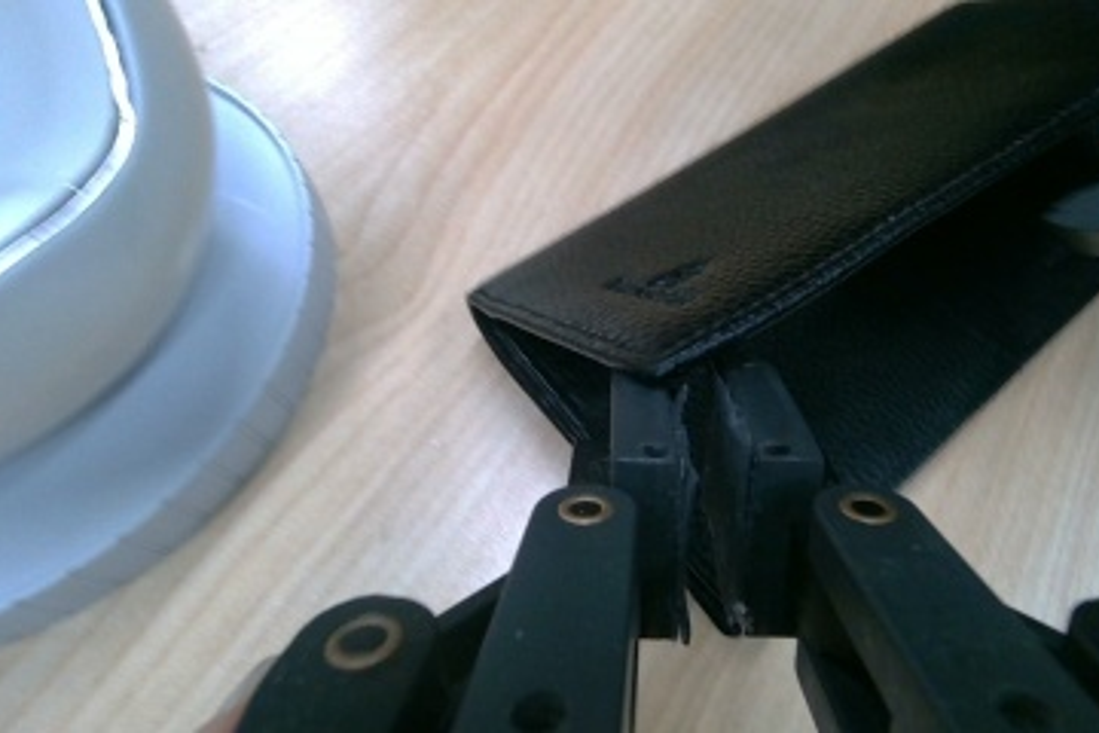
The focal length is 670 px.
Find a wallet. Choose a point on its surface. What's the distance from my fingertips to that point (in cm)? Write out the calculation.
Where the fingertips would meet: pixel (676, 410), depth ≈ 11.4 cm
Wallet: pixel (847, 255), depth ≈ 9.6 cm
Ahead = object depth - fingertip depth = 9.6 - 11.4 = -1.8 cm
Right of the fingertips ≈ 2.3 cm
Down from the fingertips ≈ -2.4 cm
Distance = sqrt(ahead^2 + right^2 + down^2) = sqrt((-1.8)^2 + 2.3^2 + (-2.4)^2) = 3.8 cm
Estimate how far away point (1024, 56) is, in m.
0.15
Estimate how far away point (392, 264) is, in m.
0.18
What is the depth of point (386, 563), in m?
0.15
